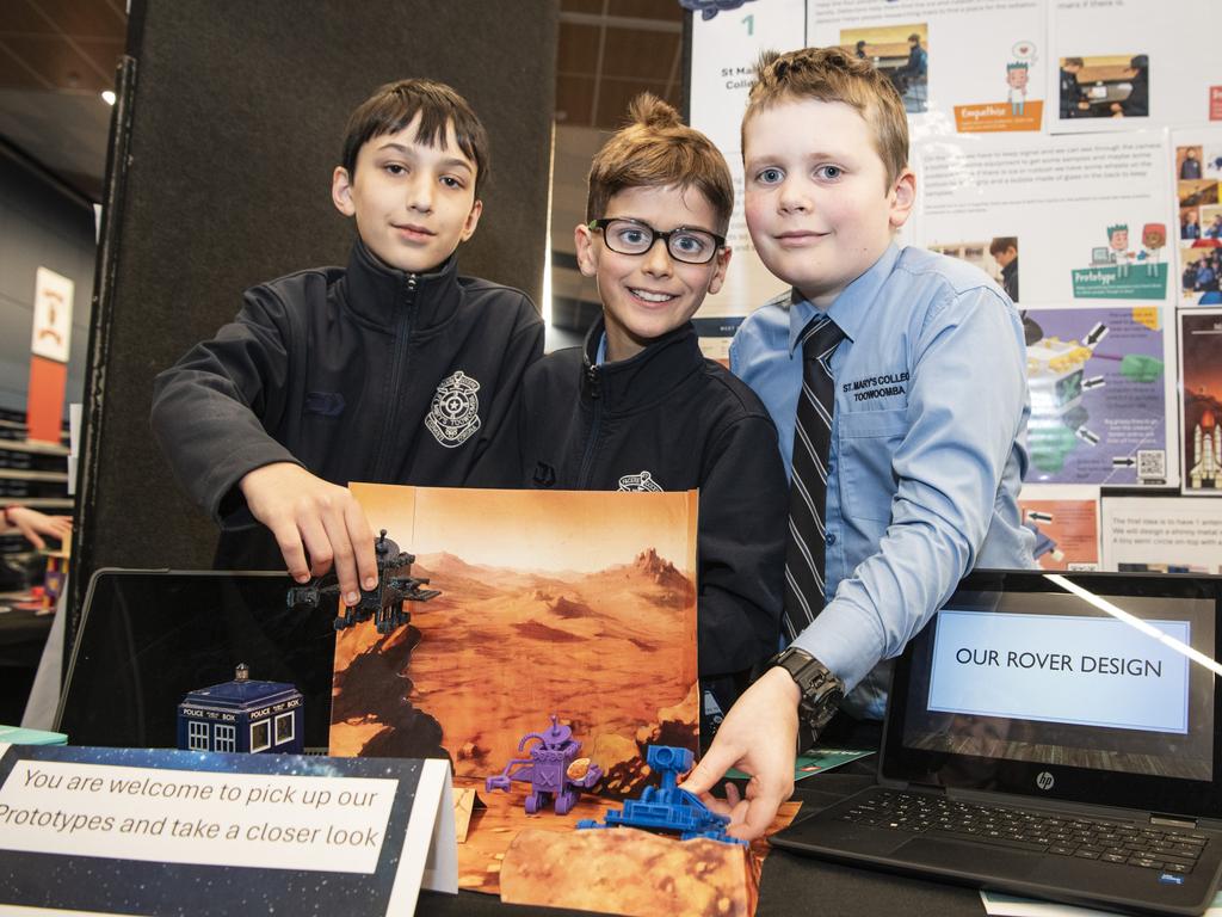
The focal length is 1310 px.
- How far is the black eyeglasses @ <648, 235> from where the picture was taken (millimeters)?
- Its depth is about 1391 mm.
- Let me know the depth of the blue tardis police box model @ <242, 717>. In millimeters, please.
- The camera is 959 mm from the blue tardis police box model @ <242, 717>.
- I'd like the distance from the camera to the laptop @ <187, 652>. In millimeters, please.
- Depth: 1067 mm.
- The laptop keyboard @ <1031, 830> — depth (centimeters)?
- Around 92.0 cm.
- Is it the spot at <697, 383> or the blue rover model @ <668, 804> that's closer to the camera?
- The blue rover model @ <668, 804>, I think.
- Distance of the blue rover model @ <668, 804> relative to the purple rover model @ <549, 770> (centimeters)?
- 12.5 cm or so.
